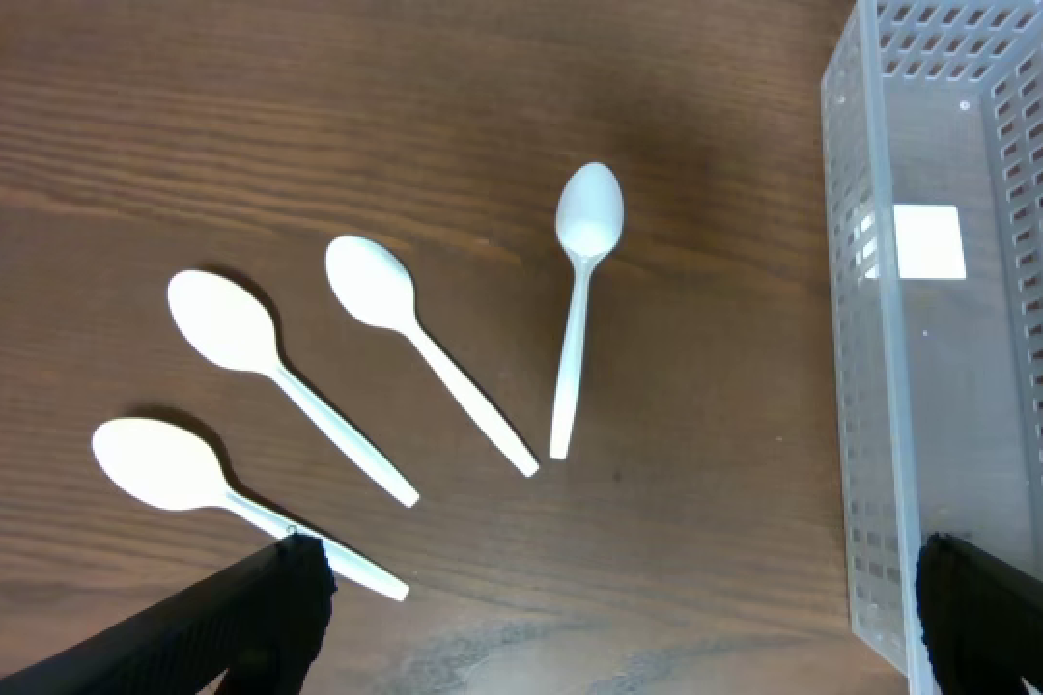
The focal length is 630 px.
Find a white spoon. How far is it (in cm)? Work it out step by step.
Pixel: (223, 319)
Opposite edges: (172, 278), (401, 474)
Apparent size = √((401 − 172)² + (474 − 278)²) = 301 px
Physical size ≈ 15.9 cm
Depth = focal length × physical size / apparent size = 630 × 15.9 / 301 = 33.3 cm
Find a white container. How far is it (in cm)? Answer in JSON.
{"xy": [1022, 425], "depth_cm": 34.2}
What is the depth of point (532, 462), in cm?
32.5
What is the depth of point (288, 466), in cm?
31.8
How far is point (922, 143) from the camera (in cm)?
37.4
